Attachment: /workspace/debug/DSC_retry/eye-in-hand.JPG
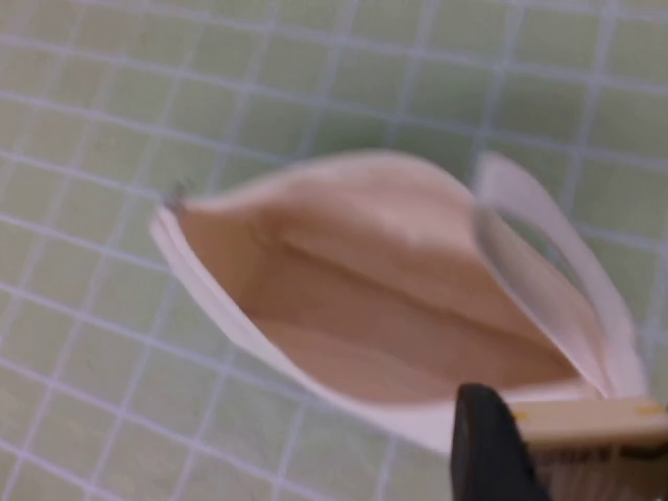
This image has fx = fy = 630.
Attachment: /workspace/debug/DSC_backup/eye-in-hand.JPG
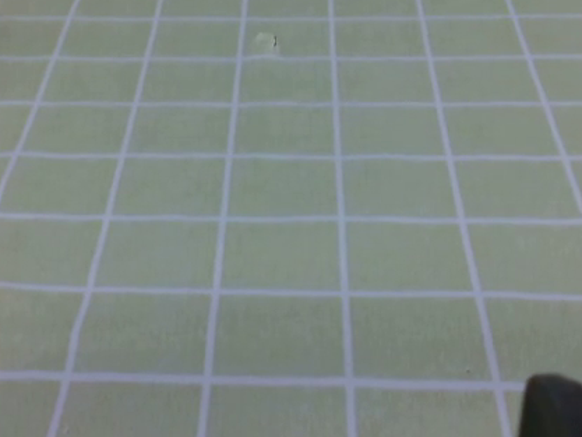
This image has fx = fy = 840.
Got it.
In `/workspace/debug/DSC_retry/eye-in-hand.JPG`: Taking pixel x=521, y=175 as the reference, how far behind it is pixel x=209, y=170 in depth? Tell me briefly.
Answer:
Estimated 2.0 in.
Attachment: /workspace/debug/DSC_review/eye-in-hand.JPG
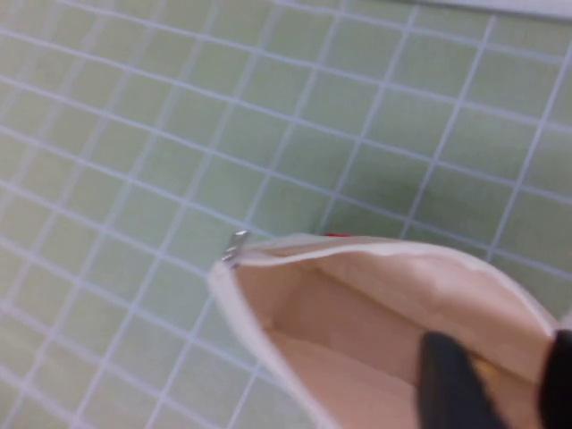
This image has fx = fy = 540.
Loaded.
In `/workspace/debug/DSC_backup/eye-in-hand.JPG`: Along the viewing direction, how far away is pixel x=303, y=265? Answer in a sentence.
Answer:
I'd estimate 13.2 in.
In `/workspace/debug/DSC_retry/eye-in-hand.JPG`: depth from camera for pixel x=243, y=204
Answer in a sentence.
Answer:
The camera is 13.1 in from pixel x=243, y=204.
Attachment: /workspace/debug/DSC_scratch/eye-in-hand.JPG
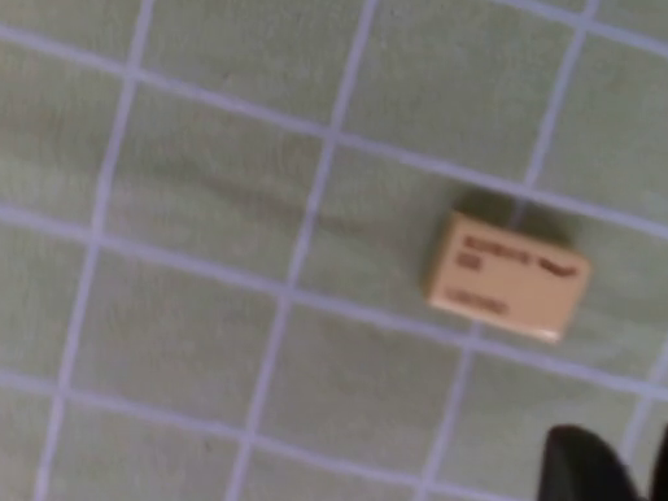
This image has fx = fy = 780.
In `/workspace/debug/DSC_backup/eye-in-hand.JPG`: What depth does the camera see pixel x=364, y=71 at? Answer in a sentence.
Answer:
Its depth is about 17.0 in.
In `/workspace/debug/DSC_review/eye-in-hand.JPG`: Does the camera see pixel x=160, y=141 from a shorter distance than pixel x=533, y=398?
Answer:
No
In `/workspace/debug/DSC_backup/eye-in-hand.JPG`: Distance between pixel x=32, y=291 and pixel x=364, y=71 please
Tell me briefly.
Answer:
About 8.0 in.
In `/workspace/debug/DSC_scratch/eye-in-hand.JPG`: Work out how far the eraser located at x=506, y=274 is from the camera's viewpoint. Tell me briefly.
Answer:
Close to 7.4 in.
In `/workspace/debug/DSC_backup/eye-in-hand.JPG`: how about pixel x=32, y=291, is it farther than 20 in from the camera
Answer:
No
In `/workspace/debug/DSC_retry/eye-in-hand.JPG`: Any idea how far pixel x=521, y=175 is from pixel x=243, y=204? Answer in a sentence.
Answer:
That's roughly 5.7 in.
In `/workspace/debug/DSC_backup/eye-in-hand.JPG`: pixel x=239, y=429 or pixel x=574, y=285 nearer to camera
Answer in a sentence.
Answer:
Pretty sure it's pixel x=239, y=429.
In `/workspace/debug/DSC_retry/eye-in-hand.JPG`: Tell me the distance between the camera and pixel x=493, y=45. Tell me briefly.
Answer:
Somewhere near 14.1 in.
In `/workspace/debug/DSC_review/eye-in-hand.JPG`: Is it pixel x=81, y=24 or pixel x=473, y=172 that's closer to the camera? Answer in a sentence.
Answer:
The nearer one is pixel x=473, y=172.
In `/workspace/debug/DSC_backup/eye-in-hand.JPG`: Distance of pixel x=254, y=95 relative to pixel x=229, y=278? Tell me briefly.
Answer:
Straight line: 4.8 in.
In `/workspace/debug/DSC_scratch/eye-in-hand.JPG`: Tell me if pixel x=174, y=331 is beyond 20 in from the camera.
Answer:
No
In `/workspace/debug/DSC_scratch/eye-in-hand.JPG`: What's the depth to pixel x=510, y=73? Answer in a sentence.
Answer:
It's 7.5 in away.
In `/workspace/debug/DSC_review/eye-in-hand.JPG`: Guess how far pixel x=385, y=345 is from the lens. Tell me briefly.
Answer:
Around 12.0 in.
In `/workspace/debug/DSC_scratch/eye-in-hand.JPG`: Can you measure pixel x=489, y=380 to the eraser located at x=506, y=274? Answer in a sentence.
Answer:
I'd say 1.3 in.
